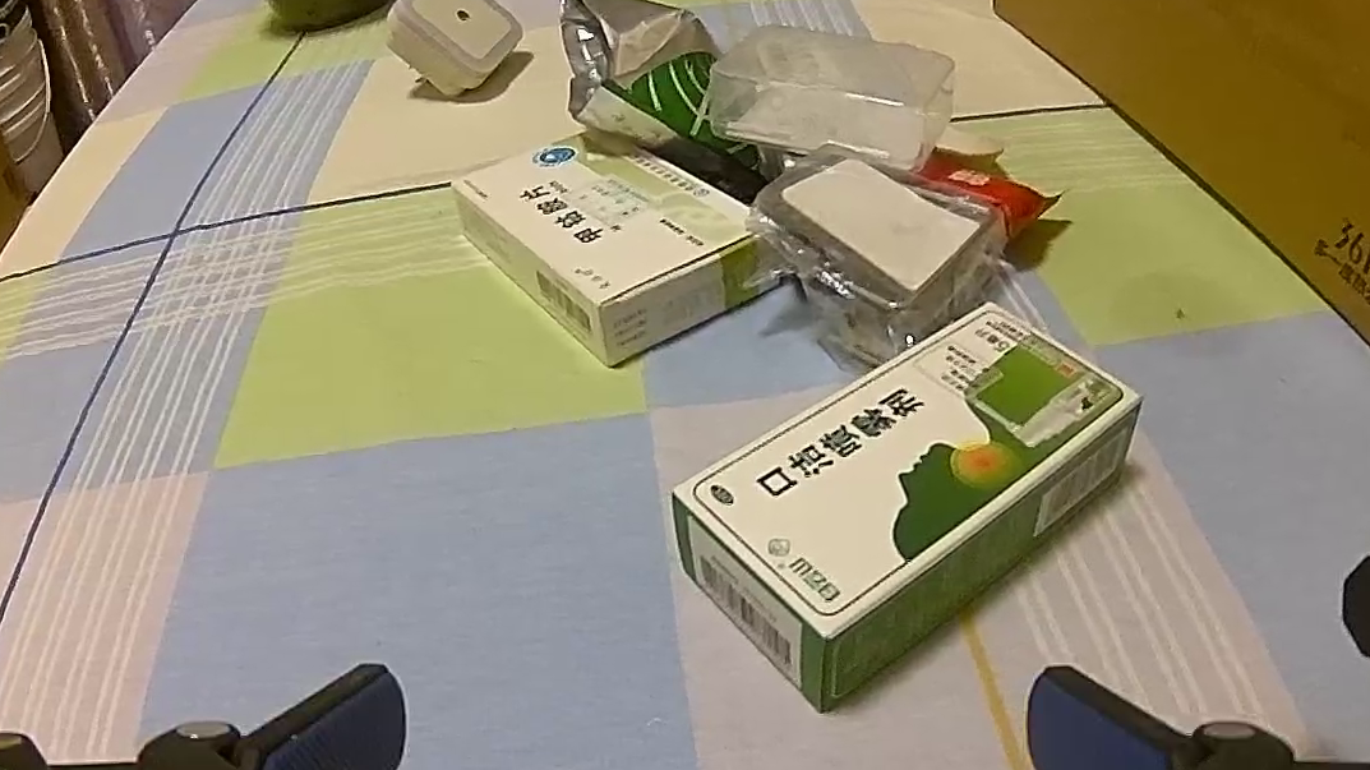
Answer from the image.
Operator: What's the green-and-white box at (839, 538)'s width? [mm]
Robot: 61 mm
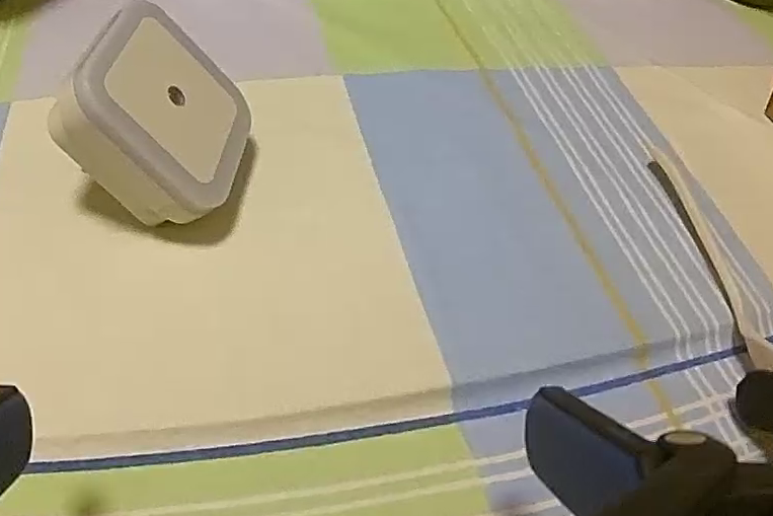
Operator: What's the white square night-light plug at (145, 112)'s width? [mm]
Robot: 65 mm
